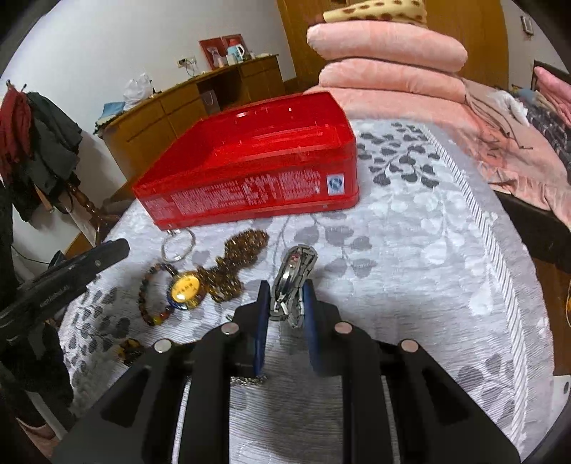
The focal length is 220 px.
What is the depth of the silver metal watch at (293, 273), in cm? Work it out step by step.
Physical size ≈ 4.7 cm
Endpoints: (284, 320), (300, 244)
Size in the image = √((300 - 284)² + (320 - 244)²) = 78 px
Depth = focal length × physical size / size in the image = 220 × 4.7 / 78 = 13.3 cm
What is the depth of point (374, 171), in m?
0.236
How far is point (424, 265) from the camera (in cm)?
14.6
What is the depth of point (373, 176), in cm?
23.1
